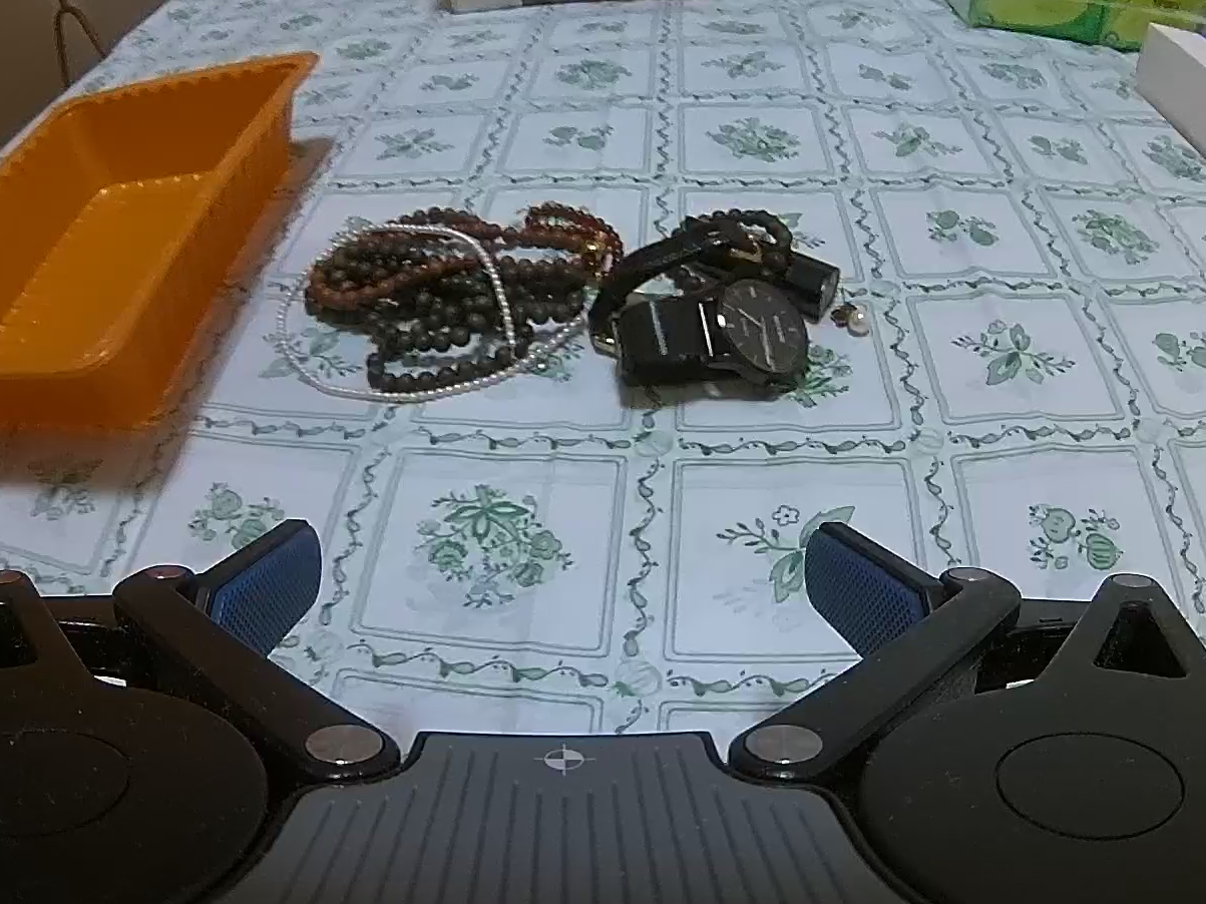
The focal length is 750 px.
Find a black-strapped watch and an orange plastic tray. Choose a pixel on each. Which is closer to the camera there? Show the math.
Black-strapped watch: pixel (745, 331), depth ≈ 27.0 cm
Orange plastic tray: pixel (60, 304), depth ≈ 36.1 cm
Depths: 27.0 < 36.1
Closer to the camera: black-strapped watch
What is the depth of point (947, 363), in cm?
27.2
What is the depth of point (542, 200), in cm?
38.0
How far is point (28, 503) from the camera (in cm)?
26.6
